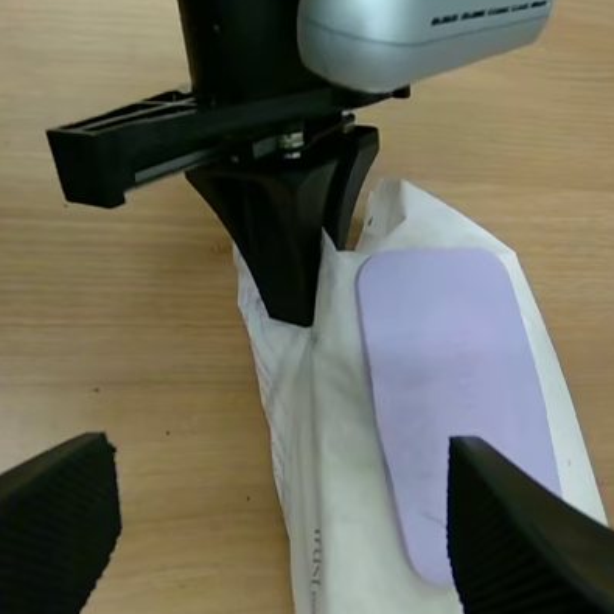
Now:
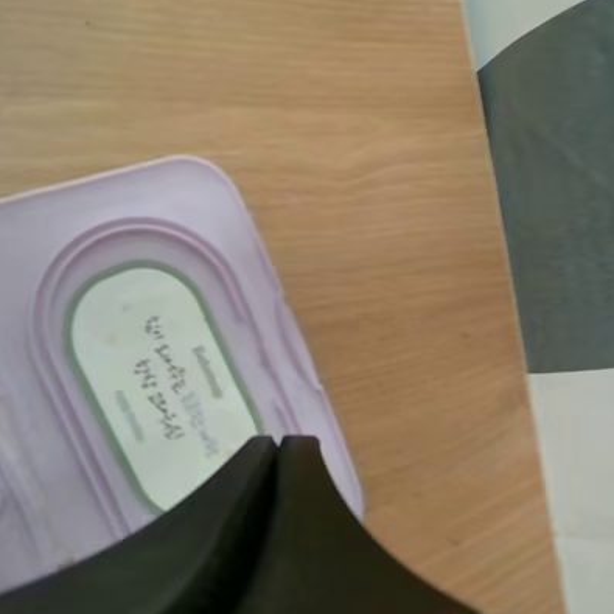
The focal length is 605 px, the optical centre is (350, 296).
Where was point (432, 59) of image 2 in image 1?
out of view
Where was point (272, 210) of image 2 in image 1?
[596, 258]
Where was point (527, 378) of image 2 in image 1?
out of view
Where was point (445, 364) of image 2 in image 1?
out of view
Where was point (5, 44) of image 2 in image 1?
[452, 153]
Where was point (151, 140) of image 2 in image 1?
[526, 209]
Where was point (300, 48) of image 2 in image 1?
[612, 152]
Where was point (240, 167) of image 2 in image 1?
[576, 228]
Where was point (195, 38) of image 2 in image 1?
[549, 147]
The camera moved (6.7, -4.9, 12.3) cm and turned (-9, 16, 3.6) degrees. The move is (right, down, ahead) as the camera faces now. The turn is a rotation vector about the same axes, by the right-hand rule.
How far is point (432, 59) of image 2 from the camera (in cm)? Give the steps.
Same point in image 1: out of view, so can't triangulate
Depth: about 28.6 cm
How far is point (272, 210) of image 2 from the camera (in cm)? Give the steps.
Same point in image 1: (596, 258)
Lens distortion: small
Corrected for the turn = (596, 258) rotated by (9, -16, -3.6) degrees = (413, 157)
Shift in x = 413 - 272 = 141 px
Pixels from centre = 413 - 350 = 63 px
Depth = (focal length * move right - pixels from centre * move ahead) / shift = (605 * 6.7 - 63 * 12.3) / 141 = (4053.5 - 774.9) / 141 = 3278.6 / 141 = 23.3 cm
